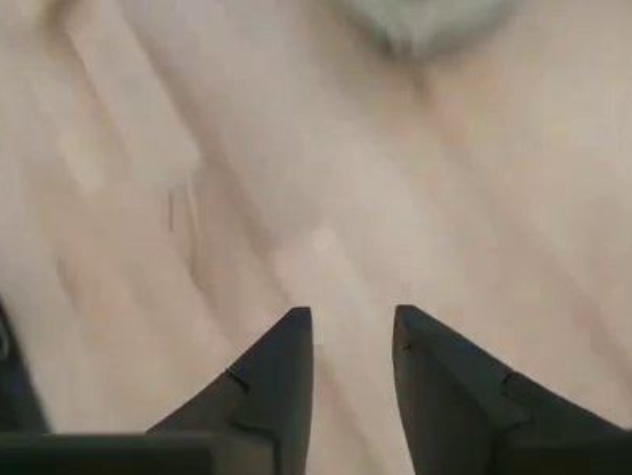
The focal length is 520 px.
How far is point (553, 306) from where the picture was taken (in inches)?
10.47

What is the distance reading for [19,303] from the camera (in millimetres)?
376

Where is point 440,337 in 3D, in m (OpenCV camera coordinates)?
(0.021, 0.017, 0.089)

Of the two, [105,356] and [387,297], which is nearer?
[387,297]

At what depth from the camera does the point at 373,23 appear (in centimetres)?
30.6

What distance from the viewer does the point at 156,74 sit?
355 mm

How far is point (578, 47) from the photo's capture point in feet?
0.89

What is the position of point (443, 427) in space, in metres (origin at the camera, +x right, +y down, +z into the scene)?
(0.019, 0.029, 0.078)

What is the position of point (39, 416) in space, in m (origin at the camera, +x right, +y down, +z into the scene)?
(-0.197, 0.127, 0.360)

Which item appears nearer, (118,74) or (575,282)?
(575,282)

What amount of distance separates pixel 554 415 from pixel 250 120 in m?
0.29

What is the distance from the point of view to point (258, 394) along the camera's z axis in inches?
2.61

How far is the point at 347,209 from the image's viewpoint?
0.30 meters

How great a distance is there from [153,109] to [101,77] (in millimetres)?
55

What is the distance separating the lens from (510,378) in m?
0.07

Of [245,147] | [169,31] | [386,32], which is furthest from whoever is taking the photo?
[169,31]

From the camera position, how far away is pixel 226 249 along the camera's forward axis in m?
0.33

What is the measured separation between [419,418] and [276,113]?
0.863 feet

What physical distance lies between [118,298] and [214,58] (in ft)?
0.57

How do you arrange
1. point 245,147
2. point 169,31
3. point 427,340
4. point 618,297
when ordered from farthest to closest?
point 169,31 → point 245,147 → point 618,297 → point 427,340

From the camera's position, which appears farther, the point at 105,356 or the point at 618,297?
the point at 105,356

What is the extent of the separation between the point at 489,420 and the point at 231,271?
271mm

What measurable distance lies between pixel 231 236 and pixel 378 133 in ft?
0.36
